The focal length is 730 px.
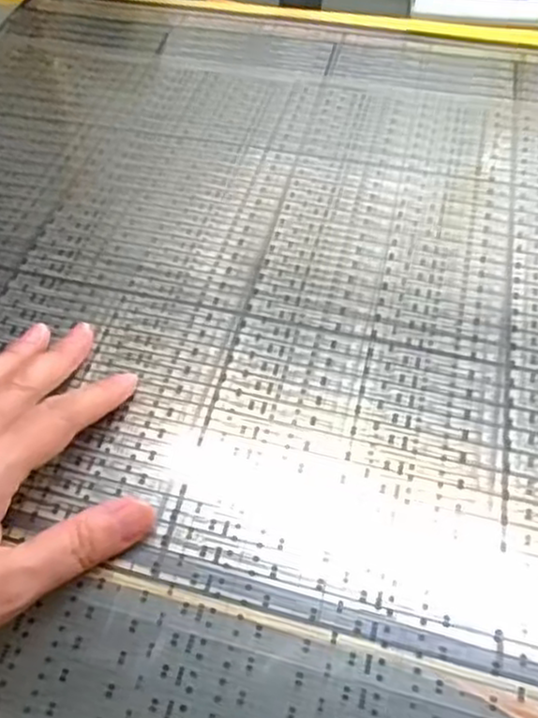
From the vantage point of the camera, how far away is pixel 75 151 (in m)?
0.441

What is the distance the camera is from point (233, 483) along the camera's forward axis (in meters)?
0.297

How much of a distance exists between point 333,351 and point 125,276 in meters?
0.113

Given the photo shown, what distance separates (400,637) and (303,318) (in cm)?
15.0

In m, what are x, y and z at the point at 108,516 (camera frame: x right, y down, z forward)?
(-0.060, 0.058, 0.269)

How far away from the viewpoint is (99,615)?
26.3 centimetres

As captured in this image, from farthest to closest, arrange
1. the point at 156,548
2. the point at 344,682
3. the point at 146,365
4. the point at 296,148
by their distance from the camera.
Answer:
the point at 296,148
the point at 146,365
the point at 156,548
the point at 344,682

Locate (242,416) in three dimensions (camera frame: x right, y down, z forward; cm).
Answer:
(-1.2, 2.5, 31.6)

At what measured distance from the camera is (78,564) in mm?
262

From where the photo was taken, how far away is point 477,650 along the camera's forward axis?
0.855ft

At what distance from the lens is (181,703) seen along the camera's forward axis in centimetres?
24.7

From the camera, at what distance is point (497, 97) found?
0.487m

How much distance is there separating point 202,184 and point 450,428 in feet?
0.660

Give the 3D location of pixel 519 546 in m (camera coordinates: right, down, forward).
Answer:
(0.092, 0.069, 0.285)

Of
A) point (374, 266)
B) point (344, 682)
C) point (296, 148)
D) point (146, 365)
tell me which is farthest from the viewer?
point (296, 148)

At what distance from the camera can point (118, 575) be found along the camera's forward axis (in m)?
0.272

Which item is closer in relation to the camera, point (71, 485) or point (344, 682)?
point (344, 682)

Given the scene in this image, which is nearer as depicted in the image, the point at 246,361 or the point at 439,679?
the point at 439,679

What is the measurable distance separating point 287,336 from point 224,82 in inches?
9.22

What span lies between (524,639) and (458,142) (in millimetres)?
298

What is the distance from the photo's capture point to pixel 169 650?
0.841 ft

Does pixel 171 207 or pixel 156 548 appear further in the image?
pixel 171 207
